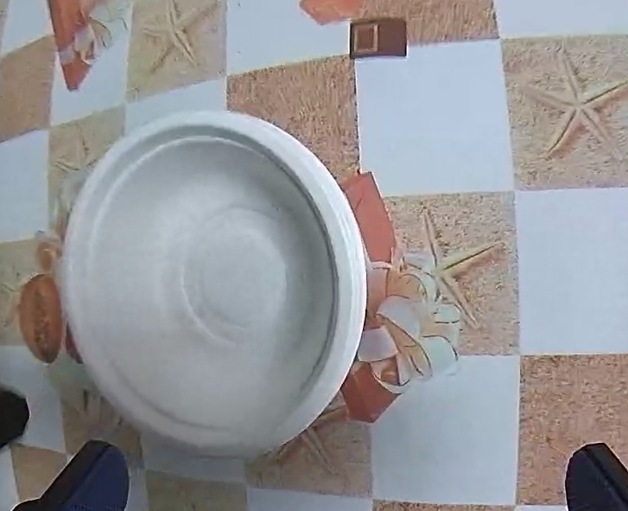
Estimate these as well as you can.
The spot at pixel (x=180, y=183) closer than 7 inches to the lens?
No
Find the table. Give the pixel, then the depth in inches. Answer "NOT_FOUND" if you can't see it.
(x=427, y=117), 8.1 inches
